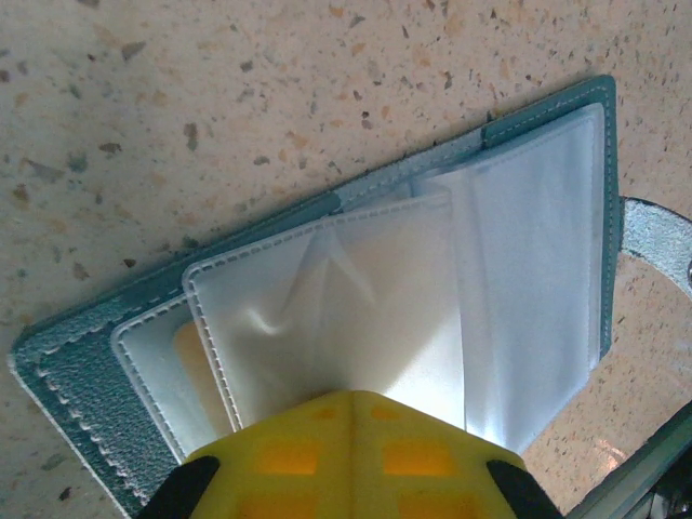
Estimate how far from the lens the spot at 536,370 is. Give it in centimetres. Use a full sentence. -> The distance between the lens and the spot at 536,370 is 13.8 cm.
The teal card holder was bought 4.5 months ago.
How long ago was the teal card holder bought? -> 4.5 months ago.
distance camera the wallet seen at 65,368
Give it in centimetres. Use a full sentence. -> From the viewpoint of this photo, the wallet seen at 65,368 is 6.5 cm away.
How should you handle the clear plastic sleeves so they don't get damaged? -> Gently, without pulling or creasing them.
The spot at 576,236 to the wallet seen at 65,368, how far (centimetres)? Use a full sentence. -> Measured in 3D, the distance from the spot at 576,236 to the wallet seen at 65,368 is 13.9 cm.
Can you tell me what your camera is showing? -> A teal wallet-style card holder with clear plastic sleeves lies open on a speckled stone-like surface, with my yellow gripper in front of it.
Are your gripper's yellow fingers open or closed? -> They look closed.
